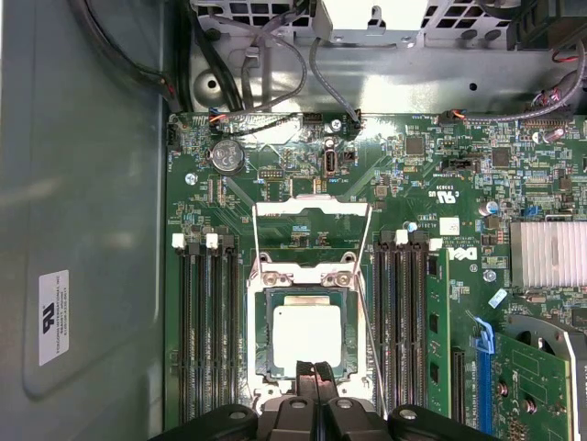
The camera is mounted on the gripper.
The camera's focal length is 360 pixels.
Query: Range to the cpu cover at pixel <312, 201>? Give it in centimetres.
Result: Approx. 18.1 cm.
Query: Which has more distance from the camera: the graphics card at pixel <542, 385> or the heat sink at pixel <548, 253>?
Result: The heat sink.
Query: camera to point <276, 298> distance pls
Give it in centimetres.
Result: Approx. 22.8 cm.
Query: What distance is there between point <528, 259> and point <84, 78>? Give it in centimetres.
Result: Approx. 26.2 cm.
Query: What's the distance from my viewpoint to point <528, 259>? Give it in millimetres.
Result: Approx. 229 mm.
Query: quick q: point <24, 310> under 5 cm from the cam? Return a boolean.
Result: False
